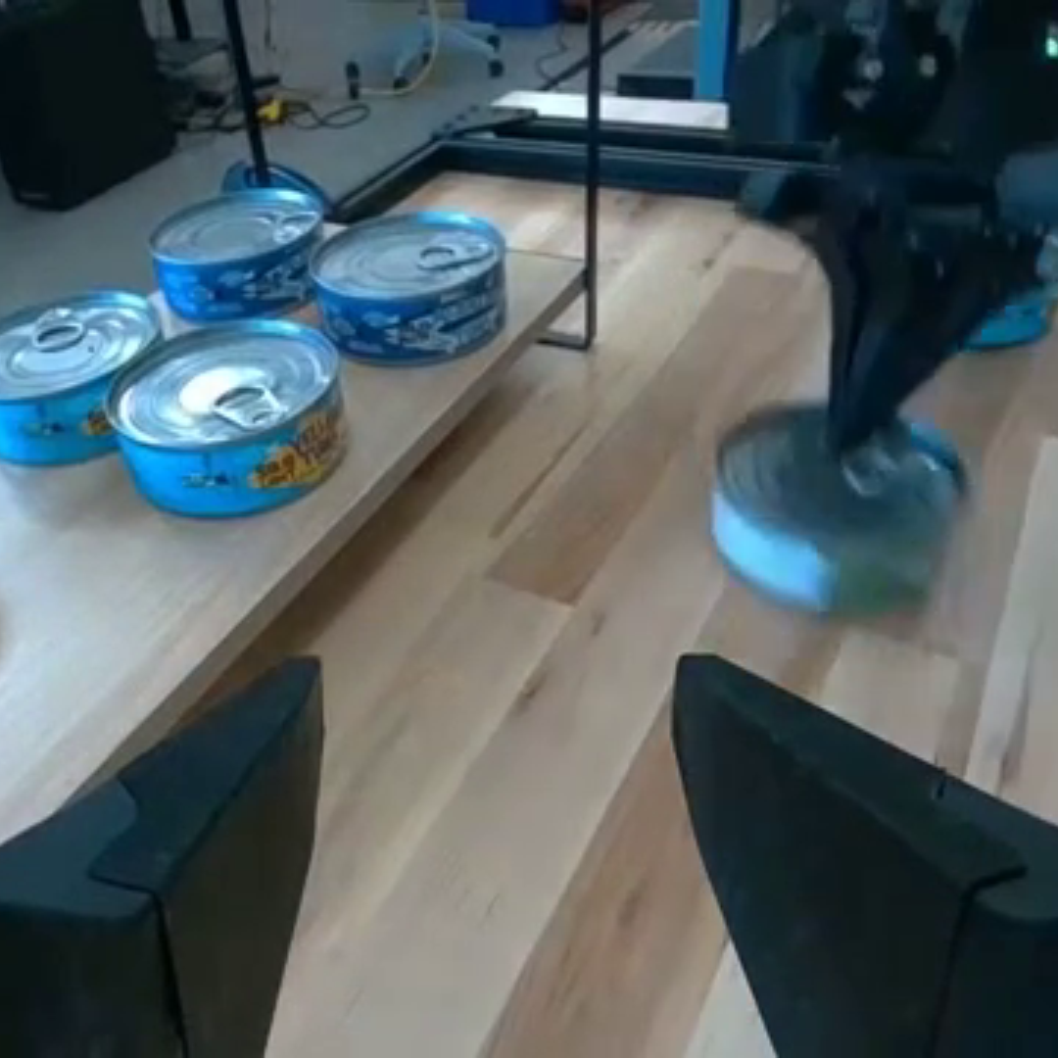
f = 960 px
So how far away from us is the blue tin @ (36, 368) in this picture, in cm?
37.3 cm
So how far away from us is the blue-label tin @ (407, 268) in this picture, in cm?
40.5 cm
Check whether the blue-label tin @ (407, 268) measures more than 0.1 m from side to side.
No
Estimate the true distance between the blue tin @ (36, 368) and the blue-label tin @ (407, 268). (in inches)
6.1 in
